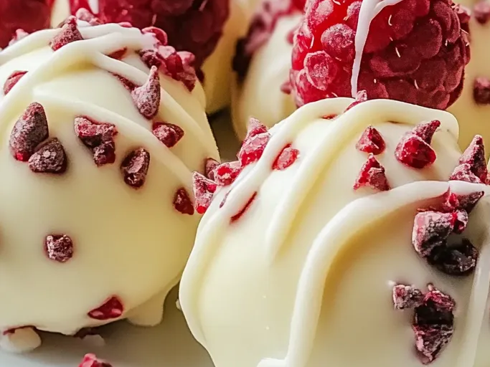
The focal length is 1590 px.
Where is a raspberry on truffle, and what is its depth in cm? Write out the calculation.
Position in the image: (379, 36)
Edge pixels: (296, 33), (466, 41)
Size in the image = sqrt((466 - 296)^2 + (41 - 33)^2) = 170 px
True size ≈ 2.0 cm
Distance from the camera = focal length * true size / size in the image = 1590 * 2.0 / 170 = 18.7 cm
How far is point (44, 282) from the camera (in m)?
0.186
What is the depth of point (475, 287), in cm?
17.5
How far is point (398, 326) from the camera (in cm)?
17.3
